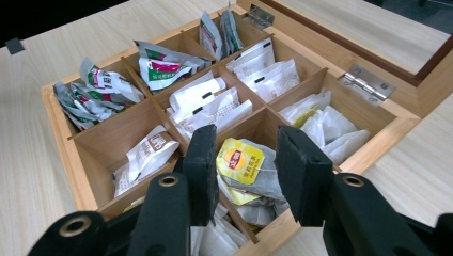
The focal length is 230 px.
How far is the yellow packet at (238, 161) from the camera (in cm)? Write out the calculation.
Real span ≈ 2.7 cm
Edge pixels: (231, 177), (246, 144)
Span in pixels = √((246 - 231)² + (177 - 144)²) = 36 px
Distance from the camera = focal length × real span / span in pixels = 230 × 2.7 / 36 = 17.2 cm
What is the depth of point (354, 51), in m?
0.194
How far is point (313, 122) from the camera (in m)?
0.174
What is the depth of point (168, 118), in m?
0.182
